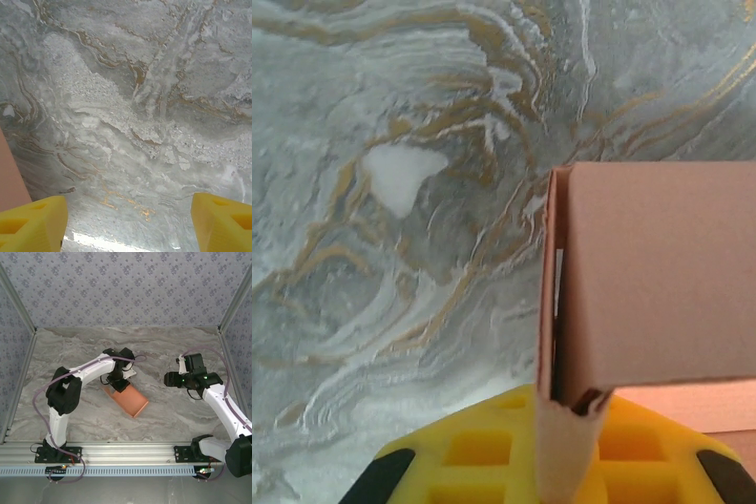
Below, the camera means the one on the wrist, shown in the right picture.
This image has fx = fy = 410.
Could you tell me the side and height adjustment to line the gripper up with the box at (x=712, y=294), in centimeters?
right: 1.9 and up: 4.6
